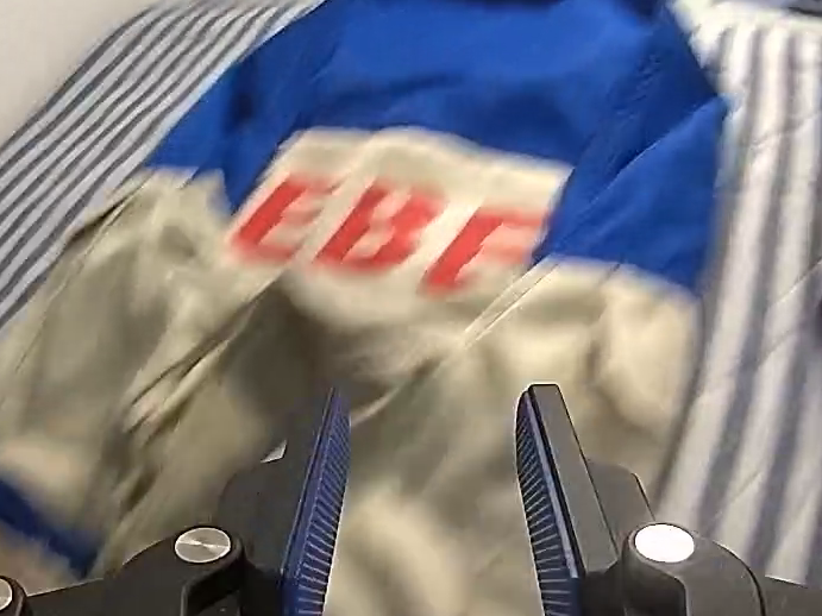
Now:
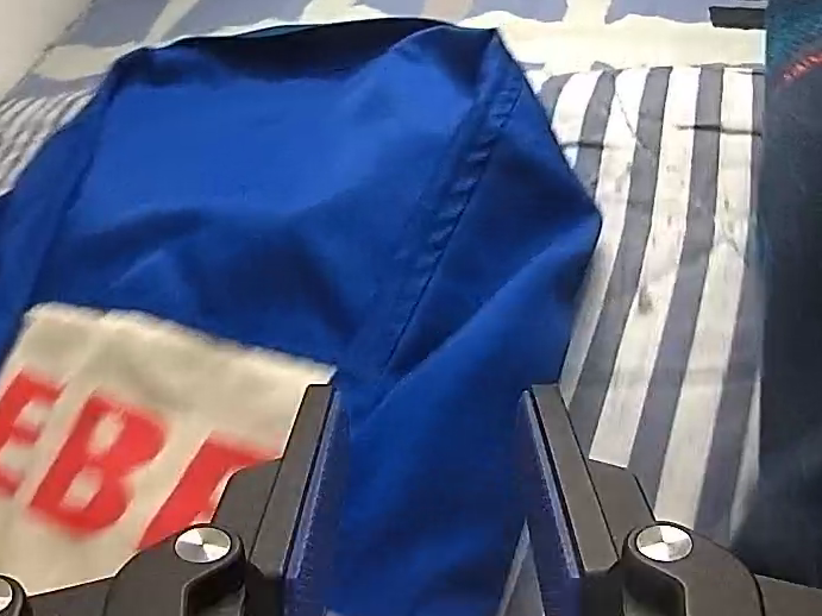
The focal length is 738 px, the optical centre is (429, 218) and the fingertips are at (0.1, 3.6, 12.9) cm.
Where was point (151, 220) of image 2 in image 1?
[409, 77]
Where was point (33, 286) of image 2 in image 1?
[296, 117]
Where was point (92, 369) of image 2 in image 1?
[367, 168]
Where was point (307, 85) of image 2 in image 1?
[514, 9]
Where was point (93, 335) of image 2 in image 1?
[364, 147]
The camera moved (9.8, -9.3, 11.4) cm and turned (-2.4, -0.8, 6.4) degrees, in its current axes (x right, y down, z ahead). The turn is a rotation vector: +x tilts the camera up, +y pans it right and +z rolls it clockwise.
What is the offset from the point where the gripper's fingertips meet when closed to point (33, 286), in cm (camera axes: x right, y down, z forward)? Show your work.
In image 1: (296, 117)
Lens distortion: too large to triangulate
Depth ~ 29.0 cm
Right of the camera ~ -17.4 cm
Down from the camera ~ 3.0 cm
Offset = (right, down, depth) - fingertips = (-17.4, 3.0, 29.0) - (0.1, 3.6, 12.9) = (-17.5, -0.6, 16.1) cm
Would the fingertips close on that exact spot? no
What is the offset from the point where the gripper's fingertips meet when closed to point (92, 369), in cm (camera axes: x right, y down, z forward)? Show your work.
In image 1: (367, 168)
Lens distortion: too large to triangulate
Depth ~ 25.1 cm
Right of the camera ~ -12.6 cm
Down from the camera ~ 5.6 cm
Offset = (right, down, depth) - fingertips = (-12.6, 5.6, 25.1) - (0.1, 3.6, 12.9) = (-12.7, 2.0, 12.2) cm
Would the fingertips close on that exact spot? no
